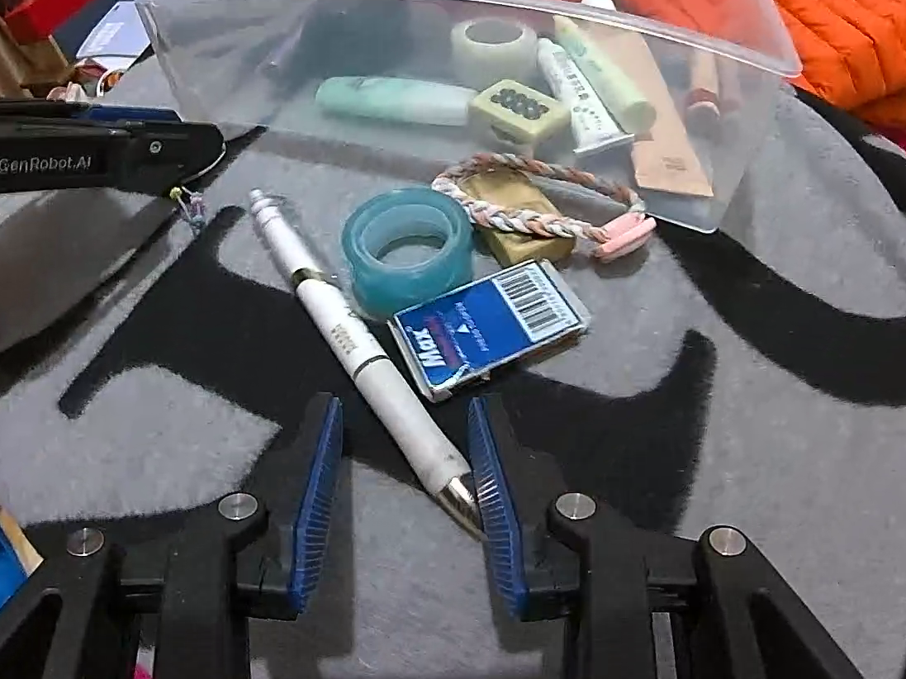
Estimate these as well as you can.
Determine whether the teal tape roll at pixel (407, 216) is narrower than 20 millimetres.
nope
If you stretched a string from the teal tape roll at pixel (407, 216) straight to the white pen at pixel (439, 465), how long would it be? Answer in a sentence.
They're about 80 millimetres apart.
the white pen at pixel (439, 465) vs the teal tape roll at pixel (407, 216), which is further away
Answer in a sentence.
The teal tape roll is the farther one.
